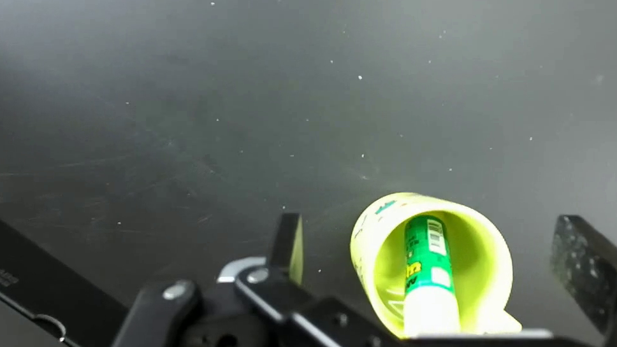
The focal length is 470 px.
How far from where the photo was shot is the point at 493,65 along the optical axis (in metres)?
0.355

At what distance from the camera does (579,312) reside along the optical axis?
363 millimetres

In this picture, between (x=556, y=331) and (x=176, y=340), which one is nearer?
(x=176, y=340)

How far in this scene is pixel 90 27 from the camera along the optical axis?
0.347 m

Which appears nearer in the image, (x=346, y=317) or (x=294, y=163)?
(x=346, y=317)

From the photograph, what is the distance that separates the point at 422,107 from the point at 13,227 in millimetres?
311

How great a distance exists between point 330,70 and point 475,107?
11.6 cm

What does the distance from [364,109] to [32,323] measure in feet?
0.823

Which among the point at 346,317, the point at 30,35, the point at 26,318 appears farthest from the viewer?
the point at 30,35

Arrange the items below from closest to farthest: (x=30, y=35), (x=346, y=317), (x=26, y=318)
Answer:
(x=346, y=317) → (x=26, y=318) → (x=30, y=35)

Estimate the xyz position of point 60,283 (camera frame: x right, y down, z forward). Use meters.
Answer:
(-0.165, 0.074, 0.325)

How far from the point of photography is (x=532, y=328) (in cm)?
36.3

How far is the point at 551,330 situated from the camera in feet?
1.191

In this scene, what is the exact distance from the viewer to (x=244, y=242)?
35.4cm

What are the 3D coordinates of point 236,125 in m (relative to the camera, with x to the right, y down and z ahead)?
(-0.053, -0.035, 0.352)

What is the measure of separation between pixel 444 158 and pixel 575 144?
4.25 inches

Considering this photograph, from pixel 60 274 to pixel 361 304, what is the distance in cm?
21.4

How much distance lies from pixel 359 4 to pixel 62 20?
0.698 feet

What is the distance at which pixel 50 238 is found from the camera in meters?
0.350

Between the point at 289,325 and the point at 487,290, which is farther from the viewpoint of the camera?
the point at 487,290

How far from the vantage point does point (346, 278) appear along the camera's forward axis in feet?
1.171

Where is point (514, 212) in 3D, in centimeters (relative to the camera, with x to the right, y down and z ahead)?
(16.3, 3.1, 35.9)

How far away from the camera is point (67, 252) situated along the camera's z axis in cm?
35.1
